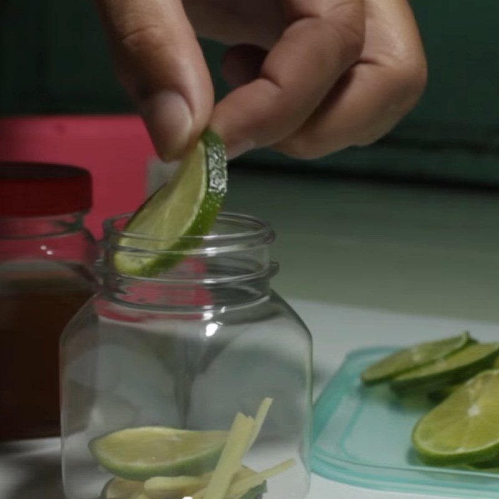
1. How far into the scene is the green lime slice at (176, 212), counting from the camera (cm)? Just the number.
45.2
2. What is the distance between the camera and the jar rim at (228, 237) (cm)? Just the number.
44.5
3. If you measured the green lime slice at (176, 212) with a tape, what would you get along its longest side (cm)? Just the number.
4.4
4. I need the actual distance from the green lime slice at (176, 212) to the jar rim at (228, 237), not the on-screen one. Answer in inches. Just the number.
0.7
